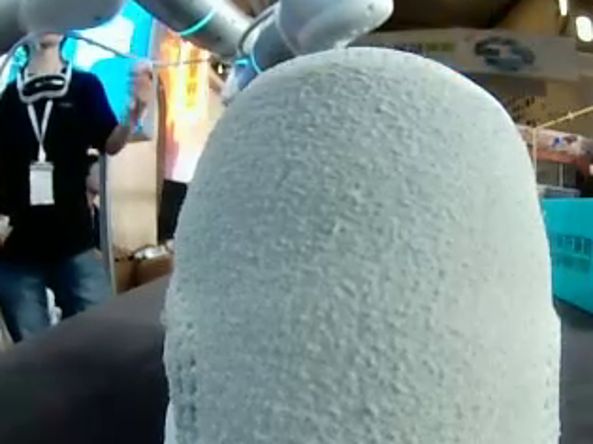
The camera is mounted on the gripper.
How far is the spot at <575, 19> from me, looking through this camera in m? Number only. -> 4.454
Pick the nearer of the spot at <537, 59> and the spot at <134, 332>. -> spot at <134, 332>
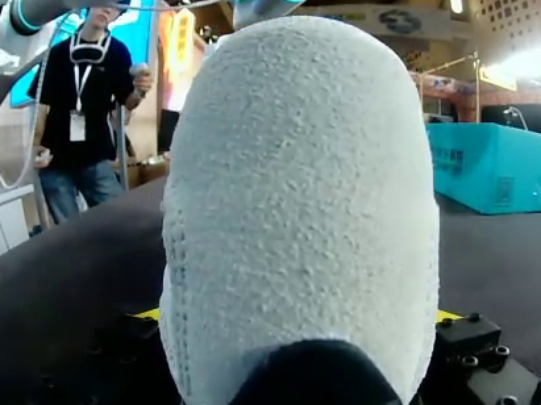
How far is the spot at <163, 42> from me, looking through this camera in m? Number only. -> 3.904
Pick the nearer of the spot at <515, 289> and the spot at <259, 310>. -> spot at <259, 310>
